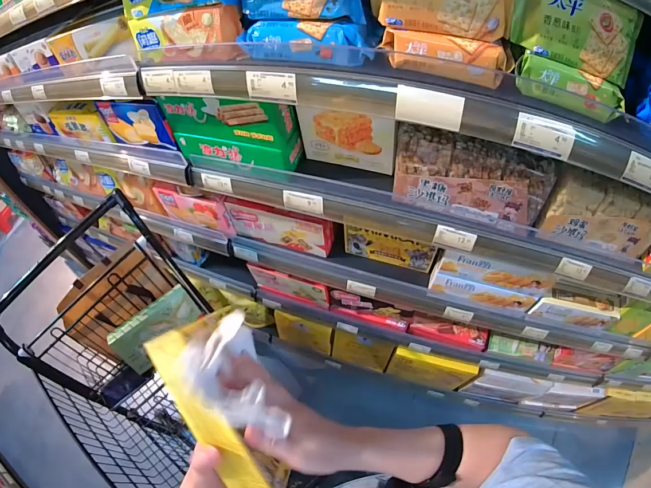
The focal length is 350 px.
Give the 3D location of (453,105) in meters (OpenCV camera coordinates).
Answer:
(0.141, -0.140, 0.337)

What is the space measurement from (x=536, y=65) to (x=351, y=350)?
1.166m

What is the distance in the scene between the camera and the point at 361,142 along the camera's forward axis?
527 millimetres

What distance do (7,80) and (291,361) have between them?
148.7 cm

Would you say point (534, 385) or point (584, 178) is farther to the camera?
point (534, 385)

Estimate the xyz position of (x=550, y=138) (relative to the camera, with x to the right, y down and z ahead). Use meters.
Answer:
(0.252, -0.104, 0.315)

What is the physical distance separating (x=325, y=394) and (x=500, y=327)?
1055mm

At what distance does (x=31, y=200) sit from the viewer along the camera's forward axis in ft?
4.595

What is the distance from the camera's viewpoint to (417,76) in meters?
0.345

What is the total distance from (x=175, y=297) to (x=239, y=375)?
56.7 centimetres

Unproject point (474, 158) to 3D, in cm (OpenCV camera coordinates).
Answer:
(20.0, -10.6, 42.6)

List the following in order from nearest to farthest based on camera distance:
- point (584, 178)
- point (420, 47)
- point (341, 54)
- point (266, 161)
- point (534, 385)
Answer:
1. point (420, 47)
2. point (341, 54)
3. point (584, 178)
4. point (266, 161)
5. point (534, 385)

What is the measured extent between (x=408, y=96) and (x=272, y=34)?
6.69 inches

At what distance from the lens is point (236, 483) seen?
270 millimetres

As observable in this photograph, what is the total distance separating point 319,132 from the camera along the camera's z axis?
53.4cm

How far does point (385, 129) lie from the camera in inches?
19.40

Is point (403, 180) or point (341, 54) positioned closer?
point (341, 54)

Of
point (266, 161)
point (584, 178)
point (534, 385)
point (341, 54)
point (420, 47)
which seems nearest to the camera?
point (420, 47)

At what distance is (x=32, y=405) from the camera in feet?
4.922

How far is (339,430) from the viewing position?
296 mm

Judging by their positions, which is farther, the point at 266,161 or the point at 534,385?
the point at 534,385

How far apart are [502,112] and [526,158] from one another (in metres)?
0.120

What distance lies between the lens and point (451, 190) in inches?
18.91
